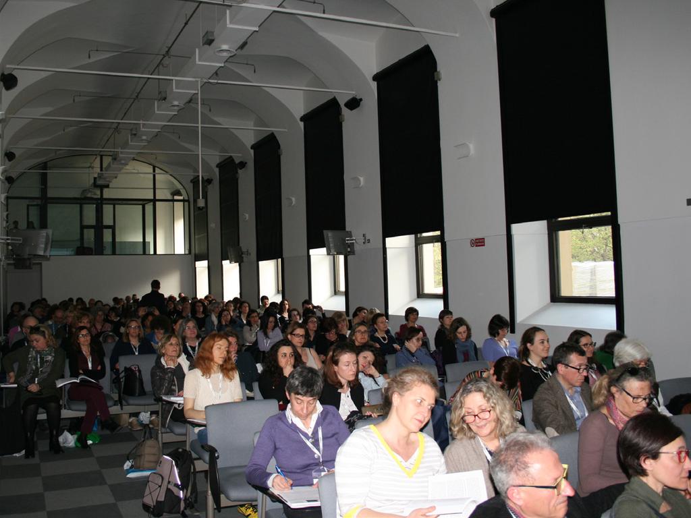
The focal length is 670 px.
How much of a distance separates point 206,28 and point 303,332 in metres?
8.60

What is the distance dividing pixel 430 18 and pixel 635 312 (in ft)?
18.7

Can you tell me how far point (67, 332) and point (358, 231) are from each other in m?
6.08

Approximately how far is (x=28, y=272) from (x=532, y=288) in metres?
21.1

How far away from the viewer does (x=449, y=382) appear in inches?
230

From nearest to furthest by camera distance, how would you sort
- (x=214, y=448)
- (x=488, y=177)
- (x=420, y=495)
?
(x=420, y=495) → (x=214, y=448) → (x=488, y=177)

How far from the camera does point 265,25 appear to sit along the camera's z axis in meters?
13.0

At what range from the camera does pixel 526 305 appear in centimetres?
967

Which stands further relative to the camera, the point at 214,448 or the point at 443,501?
the point at 214,448

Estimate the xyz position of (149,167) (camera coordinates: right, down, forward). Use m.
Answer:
(-8.05, -3.75, 27.50)

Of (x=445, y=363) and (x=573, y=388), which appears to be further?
(x=445, y=363)

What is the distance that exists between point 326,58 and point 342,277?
5.44m

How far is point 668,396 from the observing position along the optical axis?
578 cm

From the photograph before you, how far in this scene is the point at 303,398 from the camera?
12.6ft

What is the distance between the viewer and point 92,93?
18328 millimetres

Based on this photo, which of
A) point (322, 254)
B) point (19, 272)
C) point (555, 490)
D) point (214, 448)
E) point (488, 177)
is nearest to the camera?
point (555, 490)

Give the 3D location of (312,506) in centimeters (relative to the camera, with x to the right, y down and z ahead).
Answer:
(-16, 121, 328)

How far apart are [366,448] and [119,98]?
18216mm

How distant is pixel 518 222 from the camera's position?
950 cm

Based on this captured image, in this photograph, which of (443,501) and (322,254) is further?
(322,254)

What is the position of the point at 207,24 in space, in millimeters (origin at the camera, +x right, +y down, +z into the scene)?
(-2713, -4610, 13172)

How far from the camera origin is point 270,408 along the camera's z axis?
4.80 m

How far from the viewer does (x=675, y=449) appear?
2.55 m
